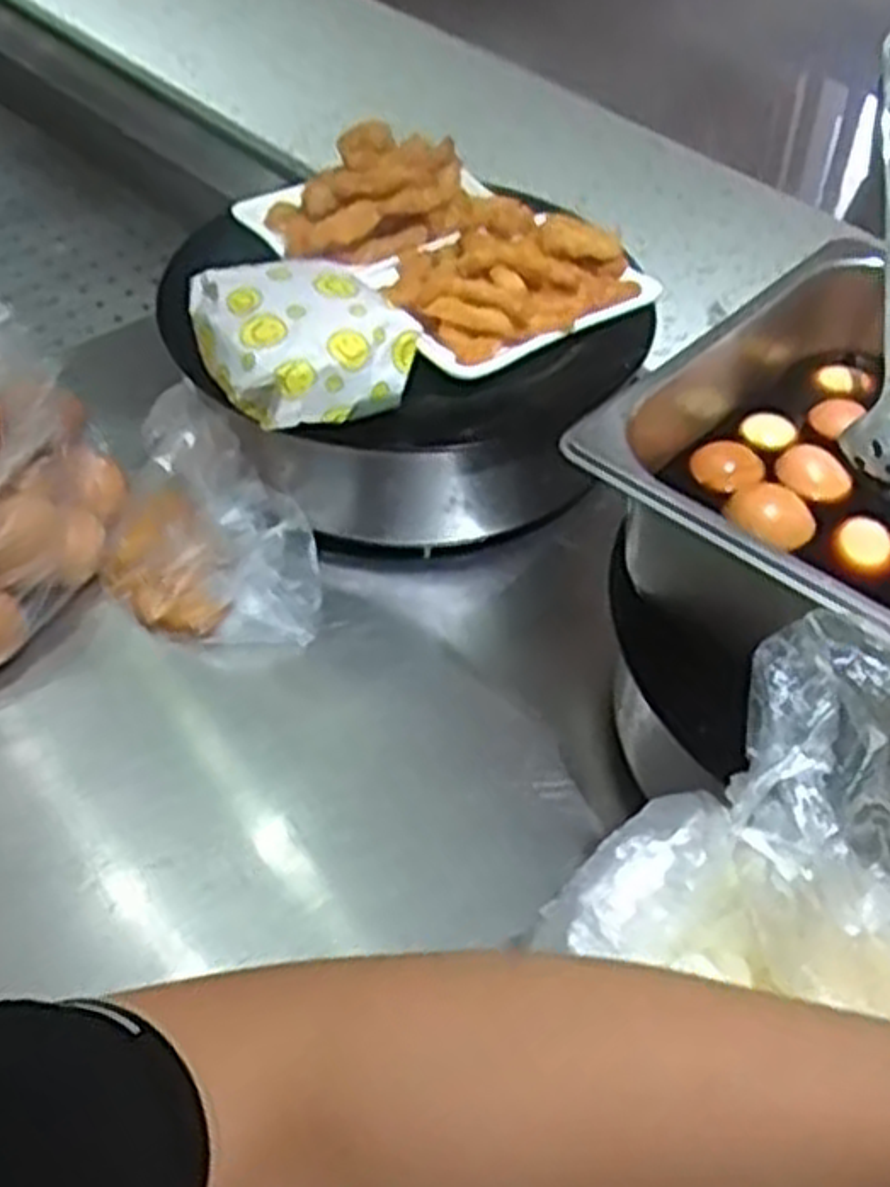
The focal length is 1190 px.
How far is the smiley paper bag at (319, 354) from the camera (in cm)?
66.9
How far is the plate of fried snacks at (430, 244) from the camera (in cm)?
76.3
